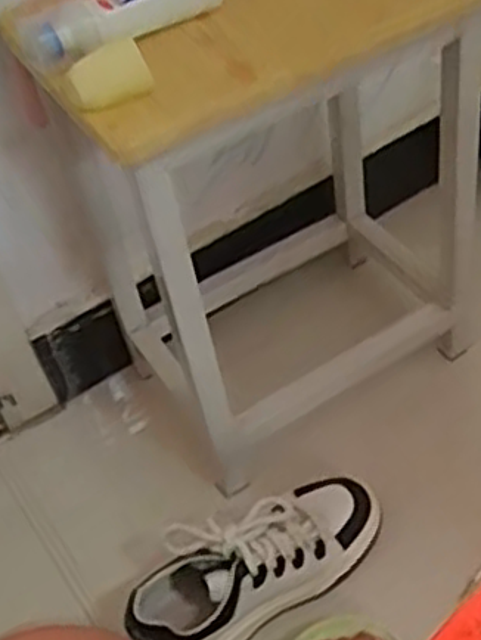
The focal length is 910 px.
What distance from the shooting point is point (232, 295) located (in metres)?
1.04

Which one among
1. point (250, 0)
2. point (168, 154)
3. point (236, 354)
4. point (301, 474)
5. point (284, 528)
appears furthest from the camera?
point (236, 354)

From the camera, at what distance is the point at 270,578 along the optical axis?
0.78m

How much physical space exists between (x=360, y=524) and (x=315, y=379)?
5.86 inches

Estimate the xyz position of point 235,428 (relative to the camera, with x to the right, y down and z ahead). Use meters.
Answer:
(-0.004, 0.104, 0.887)

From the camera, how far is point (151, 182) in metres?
0.63

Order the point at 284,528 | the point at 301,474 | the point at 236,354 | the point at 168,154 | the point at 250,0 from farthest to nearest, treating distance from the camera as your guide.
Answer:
1. the point at 236,354
2. the point at 301,474
3. the point at 284,528
4. the point at 250,0
5. the point at 168,154

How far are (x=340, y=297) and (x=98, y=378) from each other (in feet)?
0.99

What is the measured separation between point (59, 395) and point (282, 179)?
1.133ft

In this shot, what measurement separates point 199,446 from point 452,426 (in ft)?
0.92

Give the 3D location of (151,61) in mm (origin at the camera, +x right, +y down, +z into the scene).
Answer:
(-64, -185, 655)

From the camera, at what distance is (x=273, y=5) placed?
68.9cm

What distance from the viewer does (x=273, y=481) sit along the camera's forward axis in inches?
36.64

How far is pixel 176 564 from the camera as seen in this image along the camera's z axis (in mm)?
807

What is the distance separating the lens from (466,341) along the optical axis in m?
0.98

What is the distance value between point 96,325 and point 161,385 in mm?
104

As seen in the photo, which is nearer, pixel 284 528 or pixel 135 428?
pixel 284 528

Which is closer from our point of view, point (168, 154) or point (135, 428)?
point (168, 154)

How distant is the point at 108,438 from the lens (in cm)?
102.4

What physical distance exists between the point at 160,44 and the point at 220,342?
468 mm

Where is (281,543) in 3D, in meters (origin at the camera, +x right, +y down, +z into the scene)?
(0.036, 0.194, 0.800)

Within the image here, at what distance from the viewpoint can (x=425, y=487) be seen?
101.3 centimetres

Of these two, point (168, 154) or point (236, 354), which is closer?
point (168, 154)
